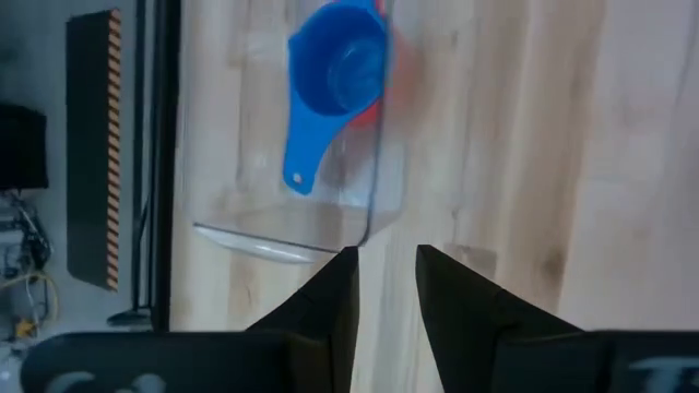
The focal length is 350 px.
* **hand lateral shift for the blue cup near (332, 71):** 0.027 m left
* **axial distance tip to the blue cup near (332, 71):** 0.198 m
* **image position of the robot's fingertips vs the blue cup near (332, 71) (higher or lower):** lower
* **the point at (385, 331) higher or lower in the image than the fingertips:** lower
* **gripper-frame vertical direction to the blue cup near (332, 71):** up
